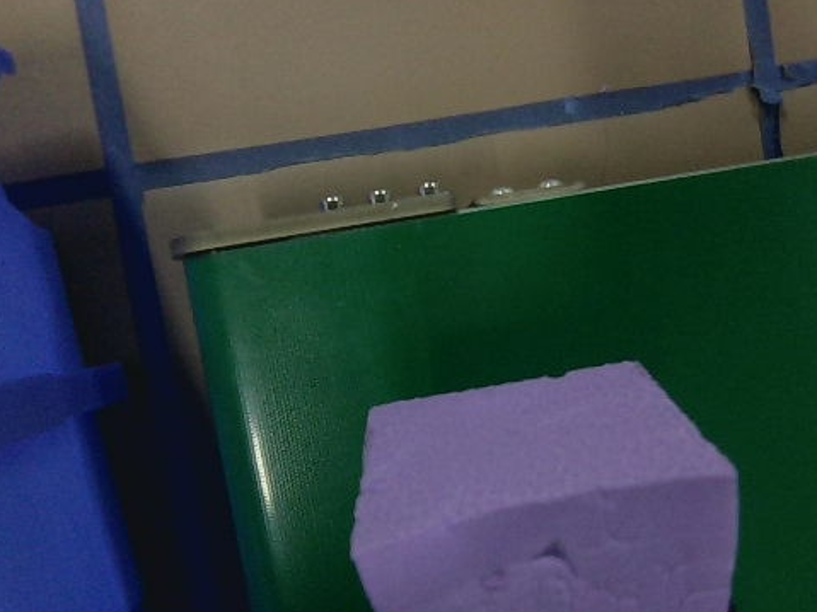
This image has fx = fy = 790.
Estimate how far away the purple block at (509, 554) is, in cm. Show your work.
Actual size ~ 6.4 cm
Opposite edges: (352, 554), (735, 554)
Size in pixels = 735 - 352 = 383 px
Distance = focal length * actual size / size in pixels = 790 * 6.4 / 383 = 13.2 cm
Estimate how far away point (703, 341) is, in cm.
21.7
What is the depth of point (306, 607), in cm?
20.9
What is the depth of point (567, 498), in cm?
13.0
